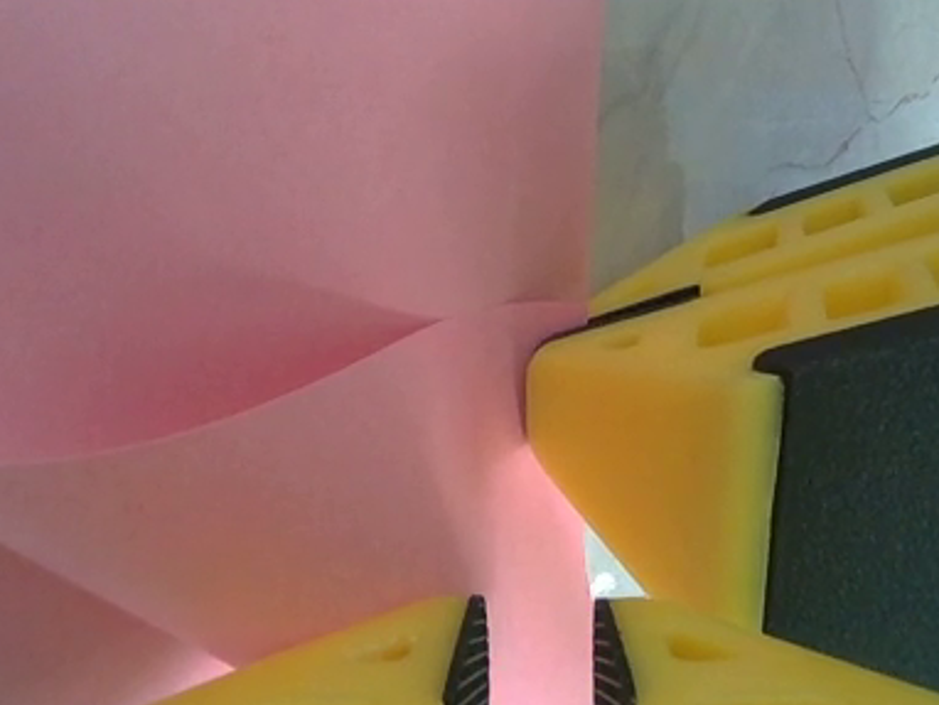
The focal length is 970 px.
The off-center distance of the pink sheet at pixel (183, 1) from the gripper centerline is 3.0 cm left.
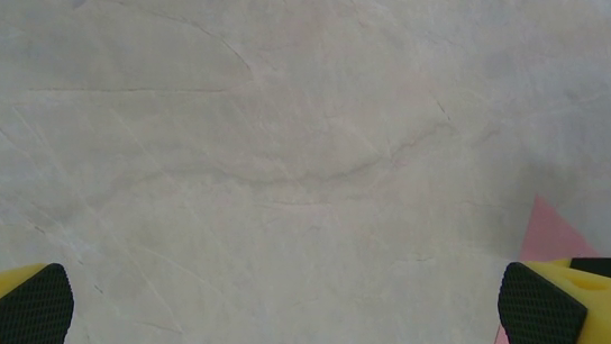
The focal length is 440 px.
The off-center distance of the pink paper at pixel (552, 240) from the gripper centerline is 23.6 cm right.
